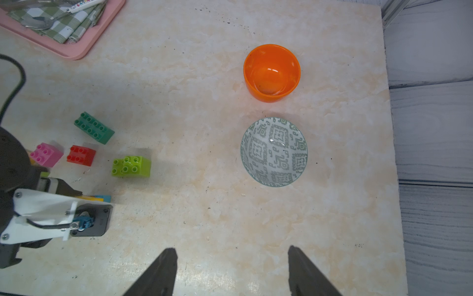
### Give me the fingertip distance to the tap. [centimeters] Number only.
not in frame

### Locate the ruler and estimate the distance from the camera (centimeters).
ruler not found

### Where in the image can you see the patterned bowl?
(273,152)

